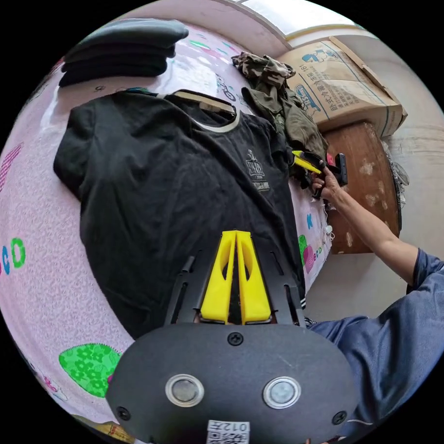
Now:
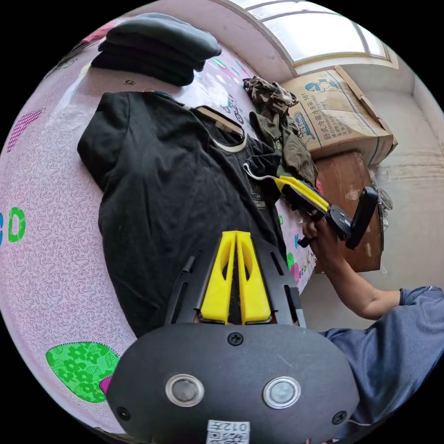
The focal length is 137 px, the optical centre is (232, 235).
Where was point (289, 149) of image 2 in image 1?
[292, 122]
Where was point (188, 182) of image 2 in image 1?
[169, 174]
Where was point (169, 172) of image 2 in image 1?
[145, 168]
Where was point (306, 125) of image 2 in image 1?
[310, 97]
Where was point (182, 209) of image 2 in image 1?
[165, 205]
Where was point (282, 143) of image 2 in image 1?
[283, 116]
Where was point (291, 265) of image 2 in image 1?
[303, 248]
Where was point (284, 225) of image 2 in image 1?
[293, 206]
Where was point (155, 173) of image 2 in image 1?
[128, 174]
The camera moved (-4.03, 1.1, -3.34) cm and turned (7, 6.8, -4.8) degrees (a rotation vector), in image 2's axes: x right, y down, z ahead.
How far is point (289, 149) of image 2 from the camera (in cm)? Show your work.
In image 1: (292, 122)
Lens distortion: too large to triangulate
Depth ≈ 58.5 cm
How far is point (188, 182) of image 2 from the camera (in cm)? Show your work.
In image 1: (169, 174)
Lens distortion: too large to triangulate
Depth ≈ 23.6 cm
